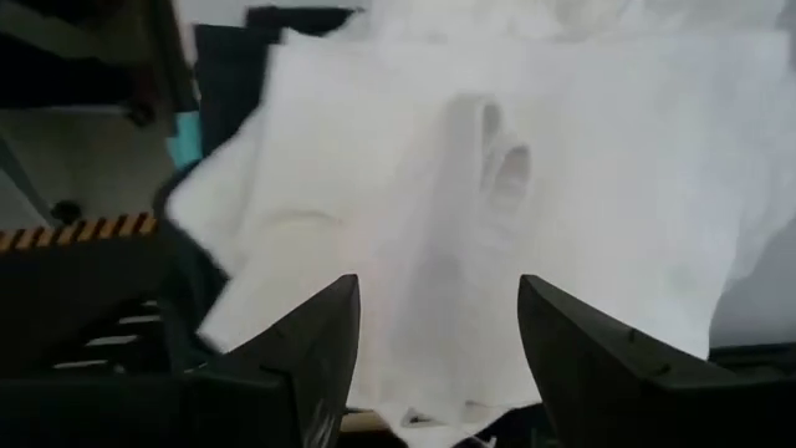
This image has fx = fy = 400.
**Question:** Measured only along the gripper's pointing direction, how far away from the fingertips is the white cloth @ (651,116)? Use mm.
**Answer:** 127 mm

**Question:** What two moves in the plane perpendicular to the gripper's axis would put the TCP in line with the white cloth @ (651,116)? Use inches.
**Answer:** 5.0 in right, 1.4 in up

